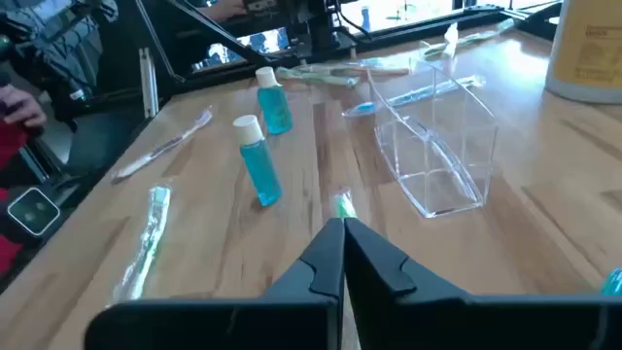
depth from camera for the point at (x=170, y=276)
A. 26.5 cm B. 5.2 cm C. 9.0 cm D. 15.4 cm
A
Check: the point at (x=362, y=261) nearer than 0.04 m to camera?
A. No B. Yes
A
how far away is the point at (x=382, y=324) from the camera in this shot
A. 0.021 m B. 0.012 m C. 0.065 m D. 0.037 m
C
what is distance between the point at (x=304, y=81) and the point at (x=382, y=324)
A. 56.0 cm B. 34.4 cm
A
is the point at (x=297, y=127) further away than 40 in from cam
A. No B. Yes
A
